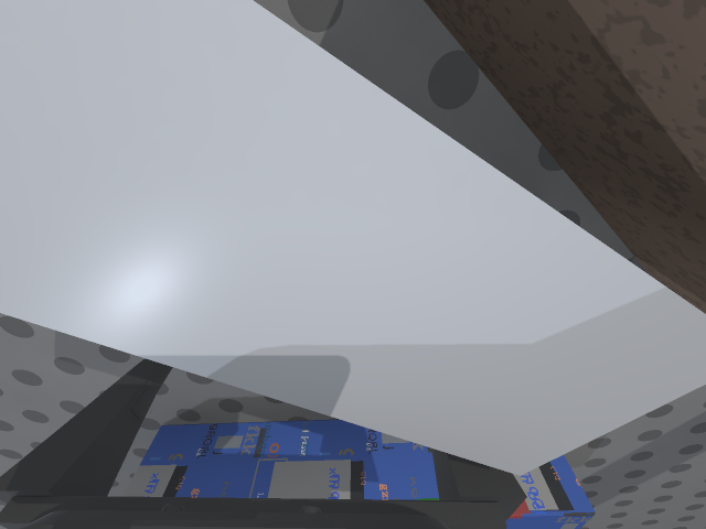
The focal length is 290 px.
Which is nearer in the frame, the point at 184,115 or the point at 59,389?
the point at 184,115

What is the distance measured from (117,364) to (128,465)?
0.427ft

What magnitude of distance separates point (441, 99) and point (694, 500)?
0.423 metres

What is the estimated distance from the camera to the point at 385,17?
80 millimetres

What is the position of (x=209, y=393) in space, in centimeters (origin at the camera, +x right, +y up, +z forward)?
(-8.7, -7.8, 17.6)

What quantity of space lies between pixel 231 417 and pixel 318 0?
0.216 m

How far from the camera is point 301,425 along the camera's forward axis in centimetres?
18.8

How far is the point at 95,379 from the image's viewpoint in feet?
0.553

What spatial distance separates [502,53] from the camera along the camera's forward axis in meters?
0.067

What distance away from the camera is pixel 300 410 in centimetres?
18.6

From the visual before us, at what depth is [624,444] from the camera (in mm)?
208

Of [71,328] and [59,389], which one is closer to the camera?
[71,328]

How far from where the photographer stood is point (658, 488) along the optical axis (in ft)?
0.817

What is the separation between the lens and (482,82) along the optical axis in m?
0.089

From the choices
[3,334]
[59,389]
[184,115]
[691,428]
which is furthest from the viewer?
[691,428]

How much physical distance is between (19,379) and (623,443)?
1.290 feet

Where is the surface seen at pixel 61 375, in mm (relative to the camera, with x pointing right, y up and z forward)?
(-167, -63, 167)
